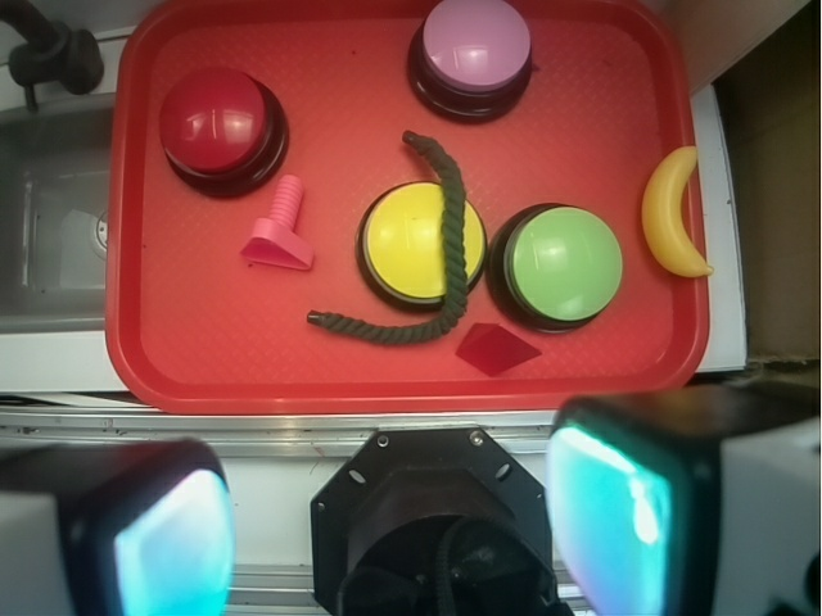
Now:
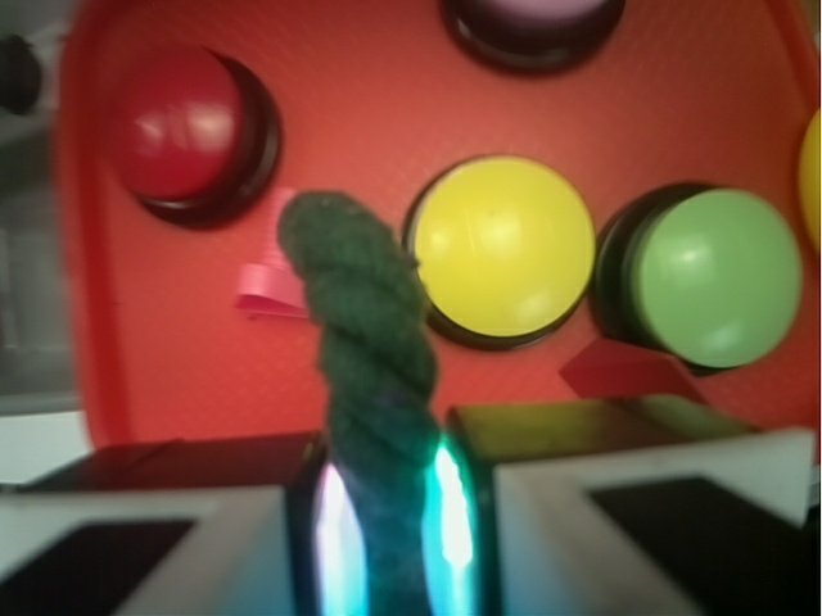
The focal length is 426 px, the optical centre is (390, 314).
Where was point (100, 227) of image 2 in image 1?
[139, 188]
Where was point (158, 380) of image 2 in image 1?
[170, 306]
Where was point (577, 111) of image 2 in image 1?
[491, 149]
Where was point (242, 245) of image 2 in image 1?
[248, 213]
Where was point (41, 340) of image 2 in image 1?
[70, 271]
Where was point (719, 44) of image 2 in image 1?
[595, 113]
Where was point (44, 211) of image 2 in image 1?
[88, 170]
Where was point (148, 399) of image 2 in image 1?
[160, 321]
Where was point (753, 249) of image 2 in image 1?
[590, 245]
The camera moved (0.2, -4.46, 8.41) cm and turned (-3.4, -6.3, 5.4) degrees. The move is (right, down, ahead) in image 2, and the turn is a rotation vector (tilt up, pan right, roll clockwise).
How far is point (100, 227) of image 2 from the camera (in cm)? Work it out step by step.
In image 1: (139, 188)
Lens distortion: too large to triangulate
Depth ≈ 21.7 cm
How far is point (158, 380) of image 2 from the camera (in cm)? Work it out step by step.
In image 1: (170, 306)
Lens distortion: small
Without the rotation = (170, 306) rotated by (3.4, 6.3, -5.4) degrees = (225, 299)
Parallax in y = 299 − 380 = -81 px
Pixels from centre = 299 − 314 = -15 px
Depth = (focal length × move down − pixels from centre × move ahead) / parallax = (426 × (-4.46) − (-15) × 8.41) / (-81) = (-1899.96 − (-126.15)) / (-81) = -1773.81 / (-81) = 21.9 cm
